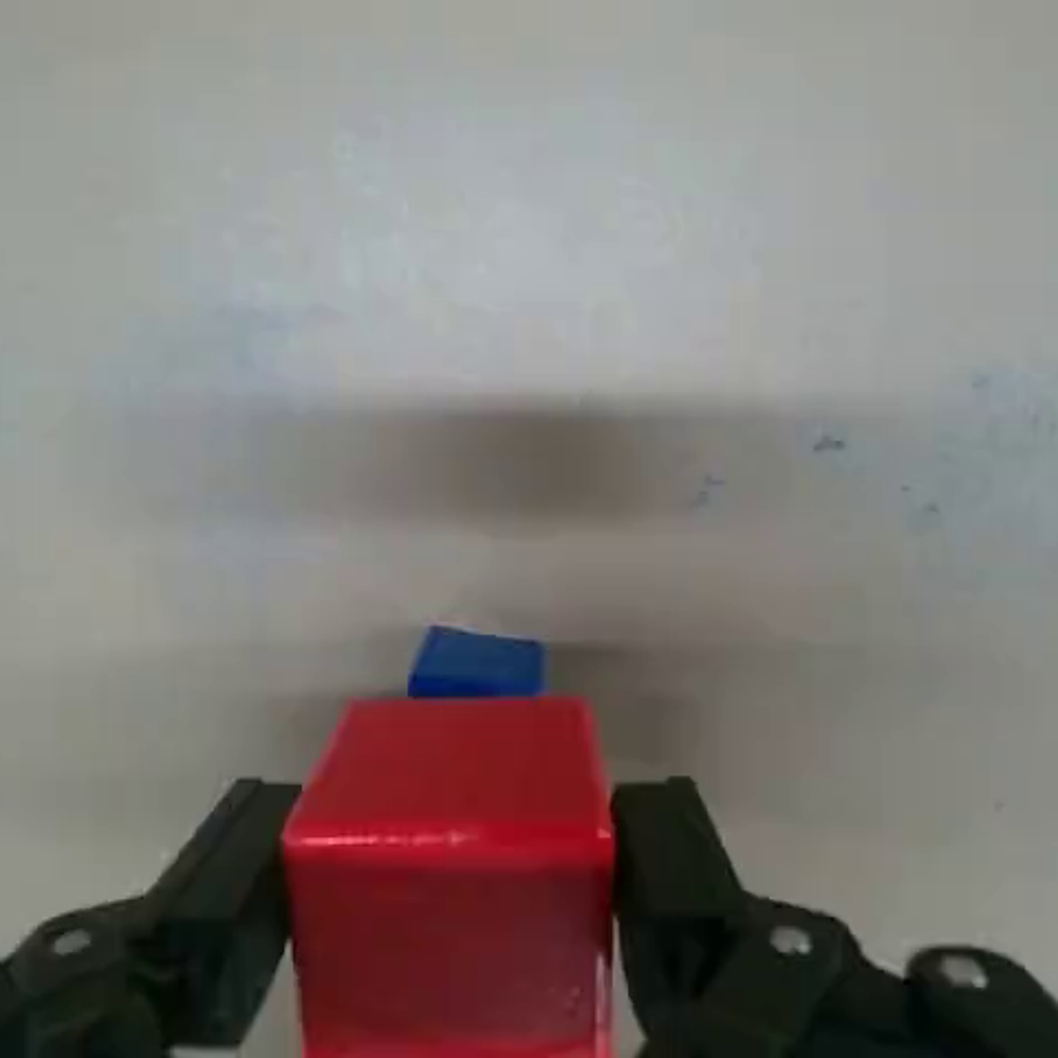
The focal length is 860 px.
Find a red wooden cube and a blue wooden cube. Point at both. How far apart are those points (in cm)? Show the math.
Red wooden cube: at (452, 891), depth ≈ 11.8 cm
Blue wooden cube: at (474, 662), depth ≈ 20.9 cm
Gap across the image ≈ 1.9 cm
Depth gap = 20.9 - 11.8 = 9.1 cm
Total distance = √(gap across the image² + depth gap²) = √(1.9² + 9.1²) = 9.3 cm
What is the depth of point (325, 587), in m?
0.221
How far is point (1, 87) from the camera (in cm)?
19.8
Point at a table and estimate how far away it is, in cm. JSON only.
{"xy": [514, 265], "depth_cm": 20.5}
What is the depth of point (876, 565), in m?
0.219
